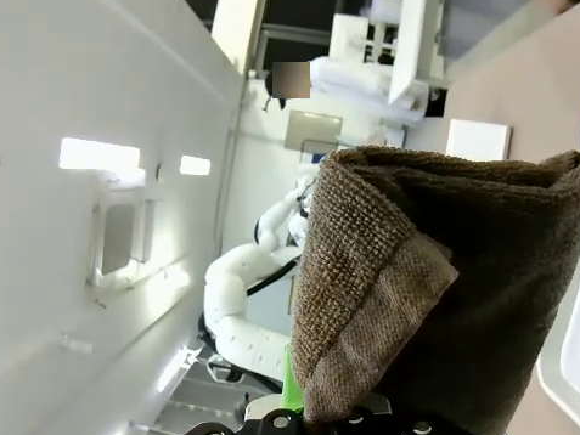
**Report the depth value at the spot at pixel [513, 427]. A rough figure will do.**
0.5 m

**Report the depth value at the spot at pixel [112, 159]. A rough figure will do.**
2.9 m

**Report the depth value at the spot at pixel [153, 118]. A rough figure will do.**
3.5 m

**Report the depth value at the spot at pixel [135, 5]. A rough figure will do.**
2.8 m

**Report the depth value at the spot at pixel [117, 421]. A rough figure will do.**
3.2 m

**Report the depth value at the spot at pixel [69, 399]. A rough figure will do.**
2.5 m

